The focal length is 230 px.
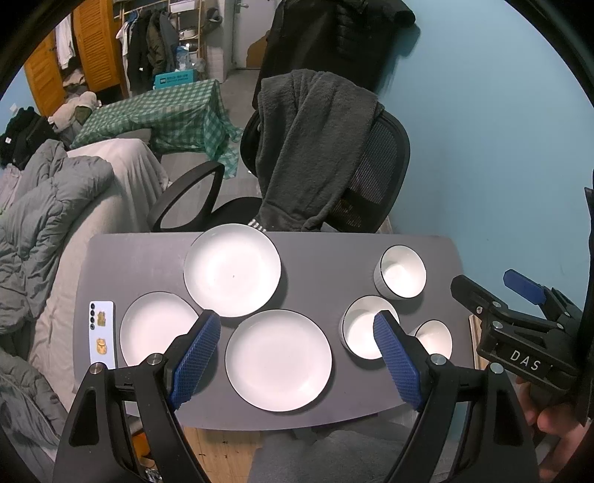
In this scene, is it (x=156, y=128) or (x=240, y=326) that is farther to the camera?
(x=156, y=128)

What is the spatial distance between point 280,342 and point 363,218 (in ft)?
1.194

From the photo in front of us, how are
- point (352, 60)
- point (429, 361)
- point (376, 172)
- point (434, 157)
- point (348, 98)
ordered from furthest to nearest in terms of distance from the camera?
point (352, 60) → point (434, 157) → point (376, 172) → point (348, 98) → point (429, 361)

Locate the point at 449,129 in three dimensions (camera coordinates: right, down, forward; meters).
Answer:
(0.426, -0.338, 0.463)

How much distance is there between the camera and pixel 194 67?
121.5 centimetres

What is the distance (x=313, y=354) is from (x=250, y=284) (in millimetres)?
160

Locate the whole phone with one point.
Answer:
[101,332]

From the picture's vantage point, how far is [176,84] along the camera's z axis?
123.5 centimetres

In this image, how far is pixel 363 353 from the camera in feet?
1.188

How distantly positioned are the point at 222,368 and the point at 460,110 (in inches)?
31.23

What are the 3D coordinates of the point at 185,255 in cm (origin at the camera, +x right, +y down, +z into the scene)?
(-20.8, 0.9, 39.6)

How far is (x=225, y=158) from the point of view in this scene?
4.398 feet

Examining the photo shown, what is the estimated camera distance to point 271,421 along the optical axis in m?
0.300

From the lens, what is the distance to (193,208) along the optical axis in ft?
3.838

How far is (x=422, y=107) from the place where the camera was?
545mm

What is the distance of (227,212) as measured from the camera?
687mm

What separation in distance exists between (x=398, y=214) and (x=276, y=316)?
0.654m

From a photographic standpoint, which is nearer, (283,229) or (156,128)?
(283,229)
